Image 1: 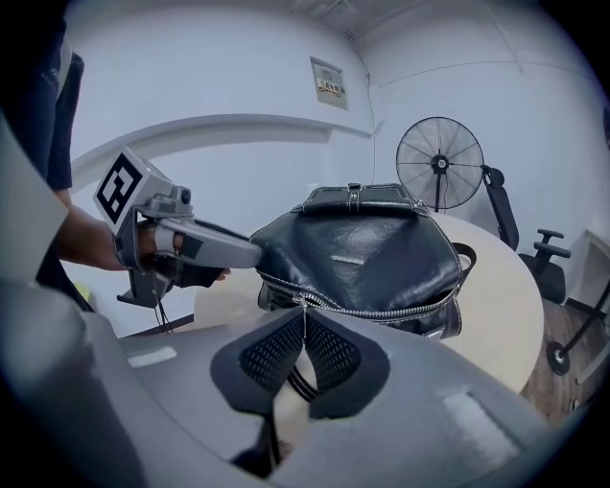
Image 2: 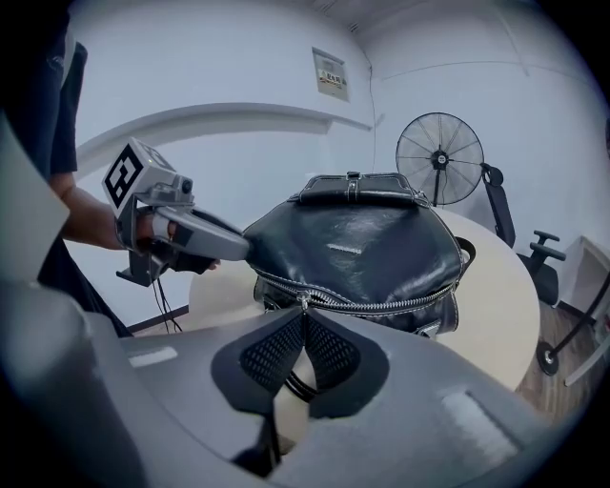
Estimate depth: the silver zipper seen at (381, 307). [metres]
0.10
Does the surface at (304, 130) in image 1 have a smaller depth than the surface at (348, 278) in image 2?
No.
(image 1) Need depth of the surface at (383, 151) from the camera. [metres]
1.33
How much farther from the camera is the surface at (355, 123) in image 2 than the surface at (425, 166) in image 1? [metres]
0.33
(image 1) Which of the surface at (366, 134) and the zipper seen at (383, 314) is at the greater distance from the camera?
surface at (366, 134)
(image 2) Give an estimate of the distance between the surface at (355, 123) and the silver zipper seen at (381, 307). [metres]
1.74
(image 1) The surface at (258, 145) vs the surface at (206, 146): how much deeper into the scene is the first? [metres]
0.18
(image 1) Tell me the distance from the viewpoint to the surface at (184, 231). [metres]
0.10
